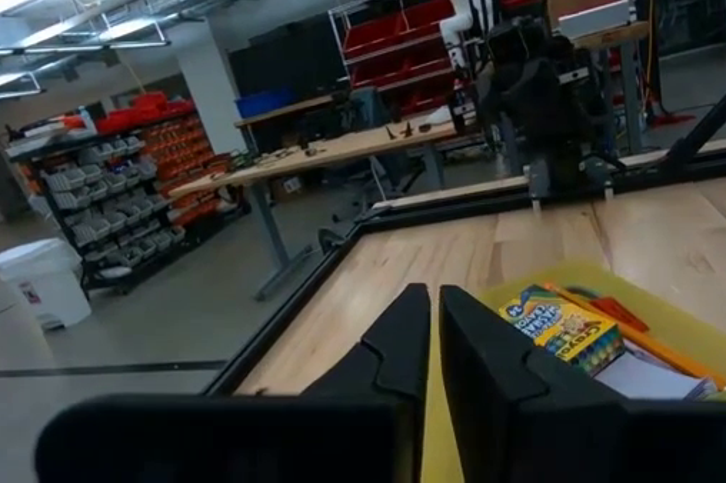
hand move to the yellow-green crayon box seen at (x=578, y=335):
right 13 cm; down 15 cm; forward 22 cm
